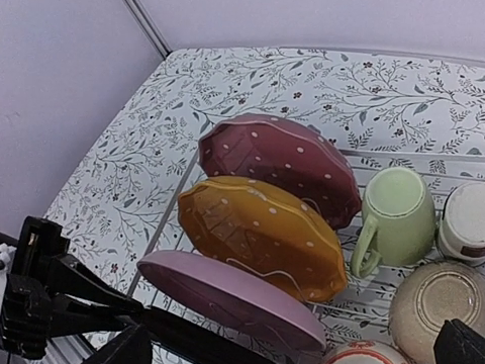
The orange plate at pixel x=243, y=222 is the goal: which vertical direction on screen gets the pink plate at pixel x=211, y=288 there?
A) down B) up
B) up

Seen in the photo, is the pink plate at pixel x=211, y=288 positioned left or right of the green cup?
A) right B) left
B) left

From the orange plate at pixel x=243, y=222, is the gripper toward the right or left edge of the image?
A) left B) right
B) right

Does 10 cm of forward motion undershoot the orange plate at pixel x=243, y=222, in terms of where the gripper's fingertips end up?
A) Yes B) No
A) Yes

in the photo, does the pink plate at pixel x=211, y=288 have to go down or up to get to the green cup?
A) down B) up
B) up

